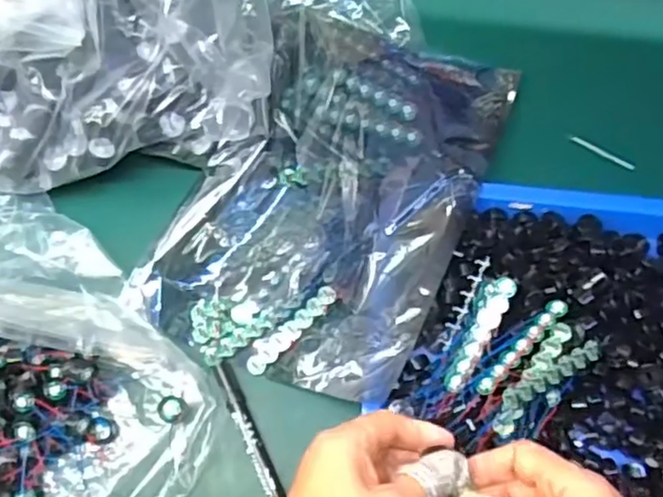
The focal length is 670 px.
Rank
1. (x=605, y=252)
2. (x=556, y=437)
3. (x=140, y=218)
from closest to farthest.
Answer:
(x=556, y=437) < (x=605, y=252) < (x=140, y=218)

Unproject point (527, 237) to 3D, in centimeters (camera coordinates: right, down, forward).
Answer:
(16.3, -0.9, 55.7)

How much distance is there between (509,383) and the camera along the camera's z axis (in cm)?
49.3

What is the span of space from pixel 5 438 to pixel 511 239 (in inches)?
16.92

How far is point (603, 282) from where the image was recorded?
1.723ft

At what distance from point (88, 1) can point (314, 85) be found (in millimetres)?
195

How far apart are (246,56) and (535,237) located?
0.28 m

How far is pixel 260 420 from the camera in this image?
0.54 m

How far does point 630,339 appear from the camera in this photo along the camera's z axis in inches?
20.32

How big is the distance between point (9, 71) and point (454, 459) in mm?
442

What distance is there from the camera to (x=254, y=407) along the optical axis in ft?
1.77

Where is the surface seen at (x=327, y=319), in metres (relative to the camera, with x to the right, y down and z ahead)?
(-0.004, 0.059, 0.550)

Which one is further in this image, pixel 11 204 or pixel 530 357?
pixel 11 204

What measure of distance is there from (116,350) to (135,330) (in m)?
0.03

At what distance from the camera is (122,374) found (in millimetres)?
543

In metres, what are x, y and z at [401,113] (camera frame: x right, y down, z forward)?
(0.060, -0.116, 0.577)

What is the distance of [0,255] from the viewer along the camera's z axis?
564mm

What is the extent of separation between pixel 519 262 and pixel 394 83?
18.7cm

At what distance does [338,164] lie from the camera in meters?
0.58

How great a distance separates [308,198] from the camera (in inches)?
22.74

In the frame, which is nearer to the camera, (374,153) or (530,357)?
(530,357)

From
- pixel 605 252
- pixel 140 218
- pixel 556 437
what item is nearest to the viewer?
pixel 556 437
